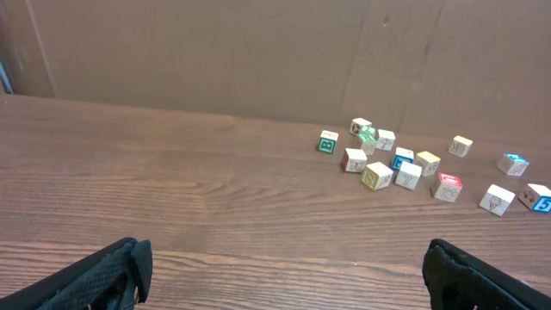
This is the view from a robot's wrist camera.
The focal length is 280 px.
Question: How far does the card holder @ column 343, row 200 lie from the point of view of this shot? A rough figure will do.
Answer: No card holder in view.

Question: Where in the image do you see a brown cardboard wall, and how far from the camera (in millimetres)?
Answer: column 215, row 52, 573 mm

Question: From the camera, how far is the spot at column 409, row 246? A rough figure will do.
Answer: Approximately 337 mm.

